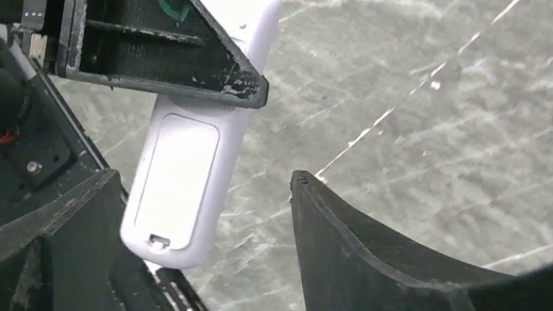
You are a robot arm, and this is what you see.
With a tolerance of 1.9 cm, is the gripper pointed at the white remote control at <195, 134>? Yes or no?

No.

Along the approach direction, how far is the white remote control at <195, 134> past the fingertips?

5 cm.

